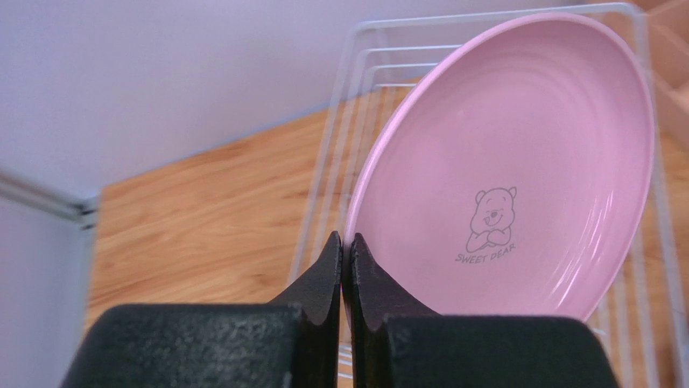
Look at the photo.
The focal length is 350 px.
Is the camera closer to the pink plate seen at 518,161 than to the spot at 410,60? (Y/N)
Y
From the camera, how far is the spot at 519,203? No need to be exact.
It's 18 centimetres away.
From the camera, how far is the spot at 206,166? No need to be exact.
57 centimetres from the camera.
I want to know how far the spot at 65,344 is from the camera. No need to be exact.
54 centimetres or so.
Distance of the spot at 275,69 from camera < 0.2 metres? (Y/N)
N
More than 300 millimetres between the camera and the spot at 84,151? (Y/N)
Y
